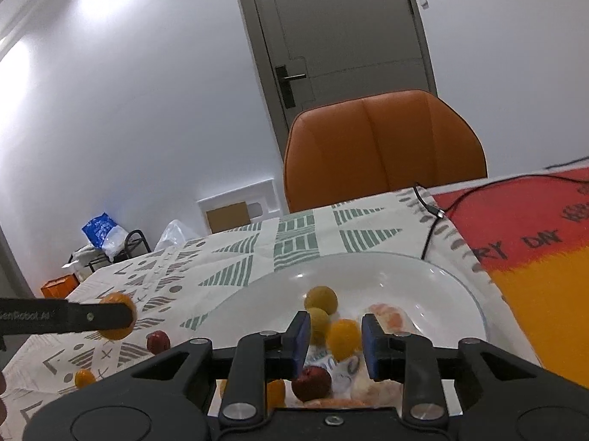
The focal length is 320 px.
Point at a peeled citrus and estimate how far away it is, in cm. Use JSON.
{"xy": [387, 316], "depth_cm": 22.1}
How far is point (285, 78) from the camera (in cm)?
149.3
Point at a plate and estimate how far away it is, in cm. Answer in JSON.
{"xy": [454, 295], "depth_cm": 20.6}
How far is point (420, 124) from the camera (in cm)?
73.0
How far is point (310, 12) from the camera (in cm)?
134.3
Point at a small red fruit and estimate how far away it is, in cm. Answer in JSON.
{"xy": [158, 342], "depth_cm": 26.5}
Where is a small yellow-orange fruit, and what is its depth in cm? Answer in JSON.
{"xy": [344, 337], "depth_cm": 20.7}
